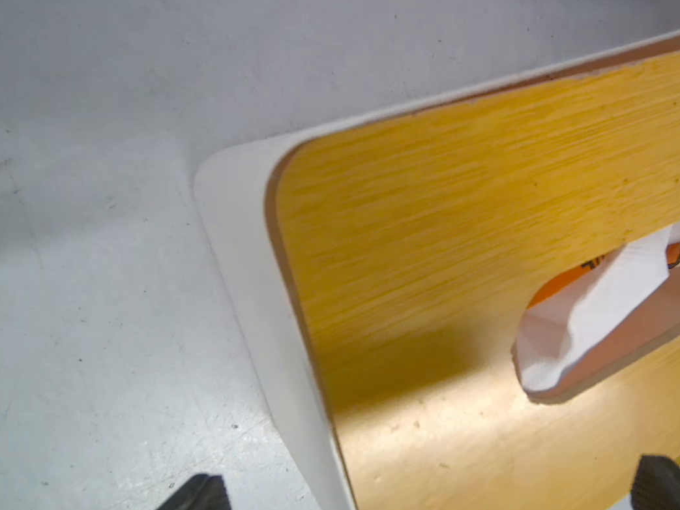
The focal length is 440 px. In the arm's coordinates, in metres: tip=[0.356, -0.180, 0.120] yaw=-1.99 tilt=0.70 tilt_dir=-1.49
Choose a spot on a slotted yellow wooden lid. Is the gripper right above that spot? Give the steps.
Slotted yellow wooden lid: pixel (433, 209)
Going straight down, the gripper lands at: (397, 480)
Gap right in the picture ~ 0.007 m
Gap up in the picture ~ 0.056 m
Picture right, in the arm's axes = (cos(yaw), sin(yaw)) = (cos(-1.99), sin(-1.99)) = (-0.407, -0.913)
Picture up, in the arm's axes = (-sin(yaw), cos(yaw)) = (0.913, -0.407)
Move = gap right * picture right + gap up * picture up = 0.007 * (-0.407, -0.913) + 0.056 * (0.913, -0.407) = (0.048, -0.029) m
Target = tip + move = (0.356, -0.180) + (0.048, -0.029) = (0.404, -0.209) m
Length of the move = sqrt(0.048**2 + (-0.029)**2) = 0.056 m
Lined up (within 0.02 m)? 0.056 >= 0.02, so no
